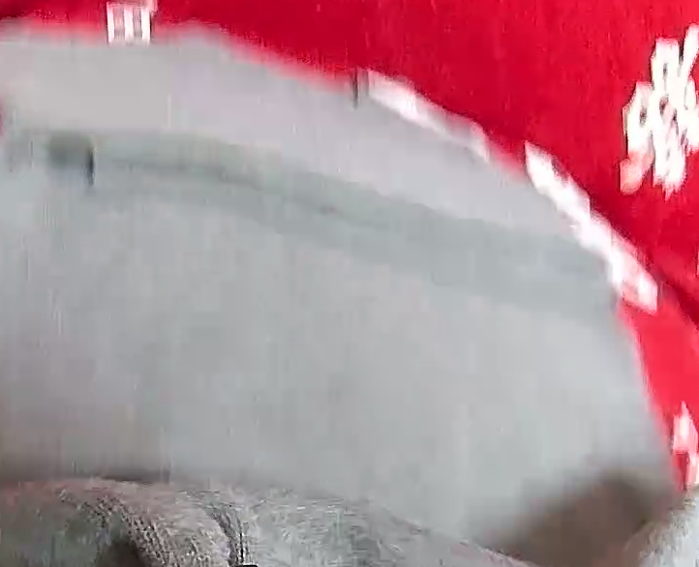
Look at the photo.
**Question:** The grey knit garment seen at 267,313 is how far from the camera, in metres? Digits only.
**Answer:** 0.226

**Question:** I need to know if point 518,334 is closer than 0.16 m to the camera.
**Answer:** no

